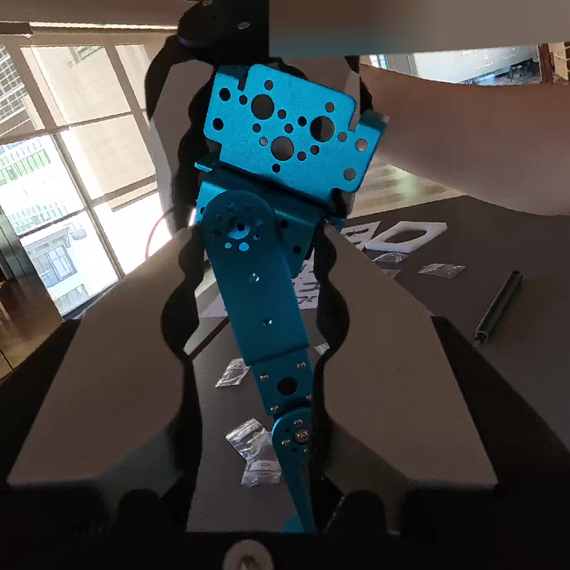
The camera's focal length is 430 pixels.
I need the actual distance from the black rod at (498, 304) to the dark table at (525, 254), not the on-screen one. No need to be exact.
Around 17 centimeters.
Measured from the camera, is the black rod at (498, 304) farther than the dark table at (525, 254)?
No
Need the farther of the spot at pixel (287, 459) and the spot at pixel (2, 569) from the camera.
The spot at pixel (287, 459), I'd say.
In this picture, how far from the camera is the spot at pixel (161, 19)? No need to be exact.
Estimated at 479 centimeters.
Using depth, how far is the spot at pixel (27, 158) from the spot at pixel (2, 569)? No need to be exact.
roughly 443 centimeters
